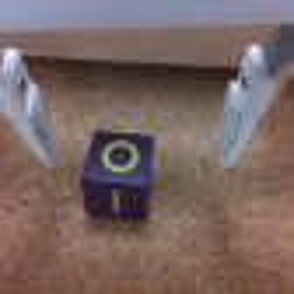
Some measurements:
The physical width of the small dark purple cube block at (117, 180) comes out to 3.2 centimetres.
